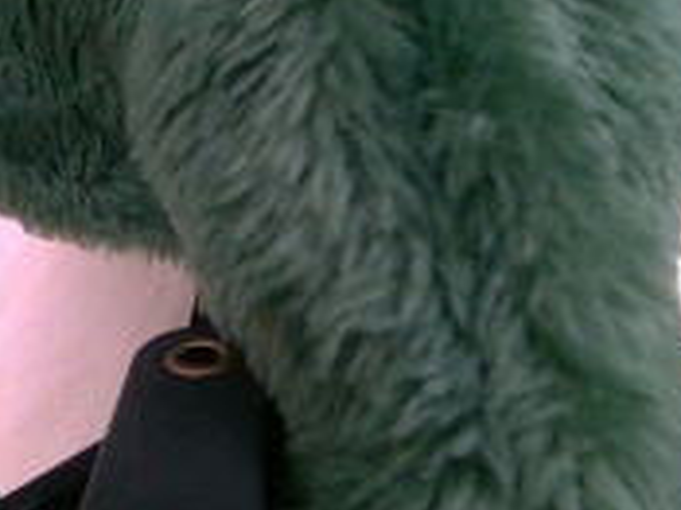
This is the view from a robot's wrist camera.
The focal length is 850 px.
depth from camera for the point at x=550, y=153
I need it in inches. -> Around 2.5 in.
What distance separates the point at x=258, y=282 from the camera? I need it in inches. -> 2.7 in from the camera.
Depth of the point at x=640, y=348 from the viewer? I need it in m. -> I'd estimate 0.064 m.
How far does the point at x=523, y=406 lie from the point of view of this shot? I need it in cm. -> Maybe 6.2 cm.
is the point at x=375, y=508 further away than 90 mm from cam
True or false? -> false
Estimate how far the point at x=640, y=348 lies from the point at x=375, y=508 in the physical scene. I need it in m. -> They're about 0.023 m apart.
